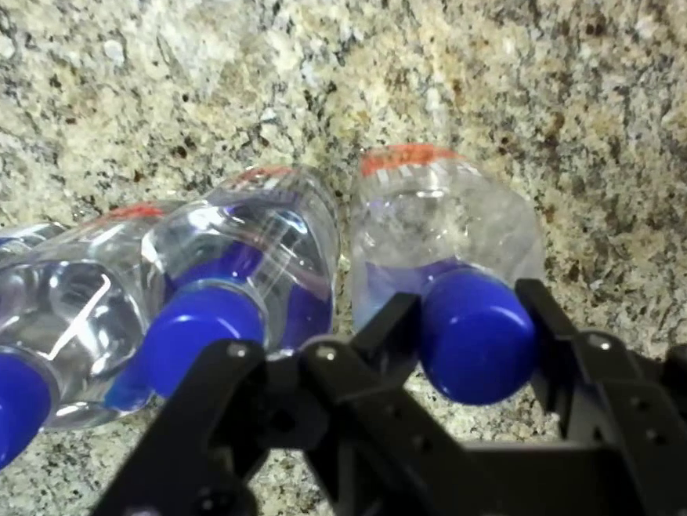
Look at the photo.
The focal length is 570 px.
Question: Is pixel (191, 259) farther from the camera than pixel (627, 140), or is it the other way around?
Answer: Pixel (627, 140)

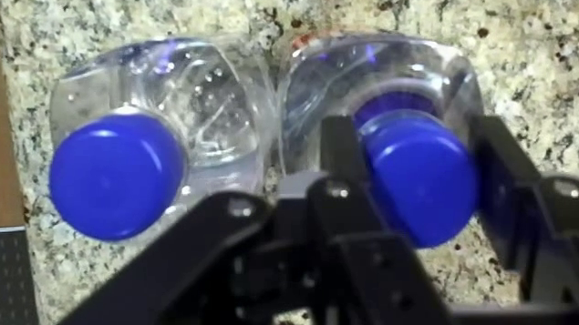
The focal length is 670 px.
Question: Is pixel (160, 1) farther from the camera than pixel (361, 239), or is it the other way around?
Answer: Pixel (160, 1)

